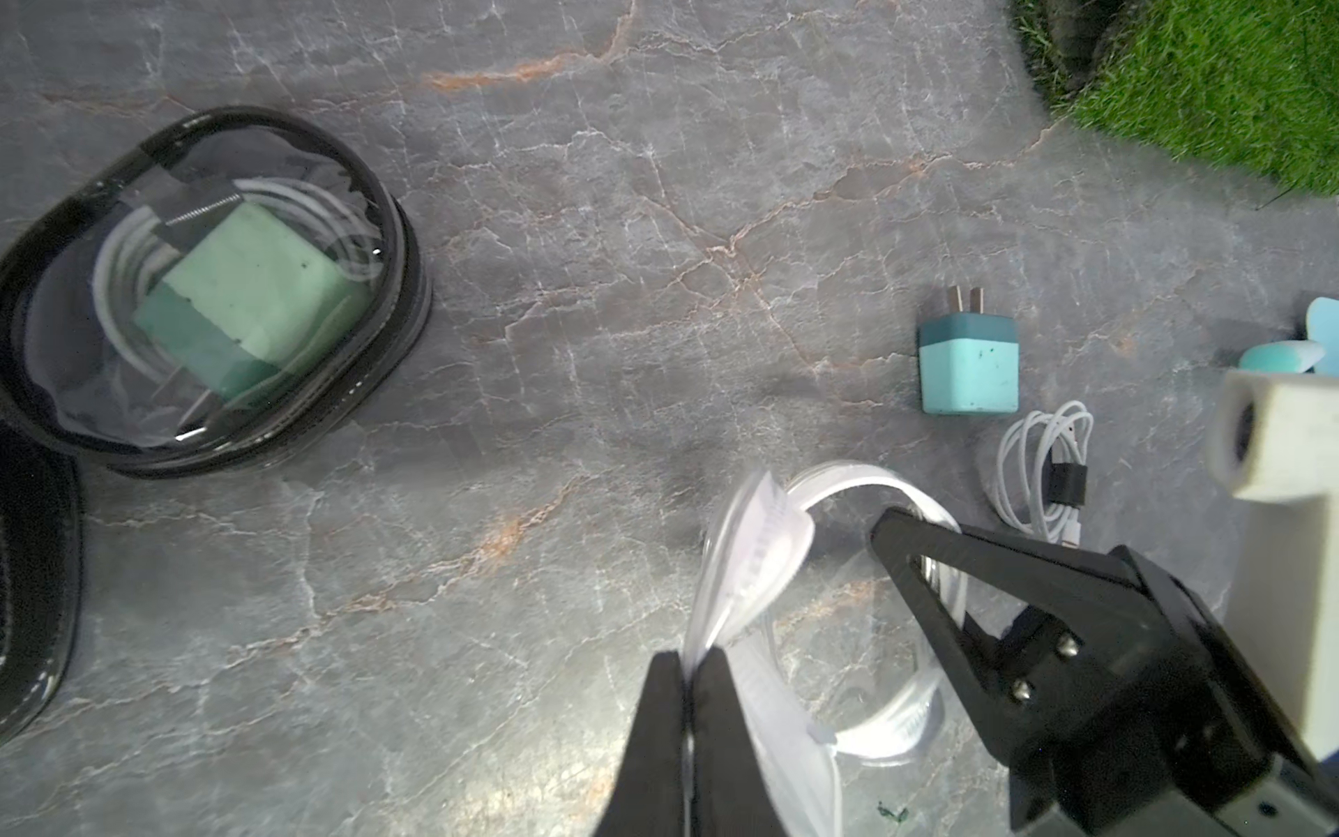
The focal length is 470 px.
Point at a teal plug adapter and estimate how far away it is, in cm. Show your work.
Pixel: (969, 341)
Endpoints: (968, 311), (968, 413)
Span in pixels = 413 - 311 = 102 px
True span: about 4.6 cm
Distance = focal length * true span / span in pixels = 470 * 4.6 / 102 = 21.2 cm
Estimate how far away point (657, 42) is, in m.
0.215
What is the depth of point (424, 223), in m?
0.179
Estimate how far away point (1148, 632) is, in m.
0.130
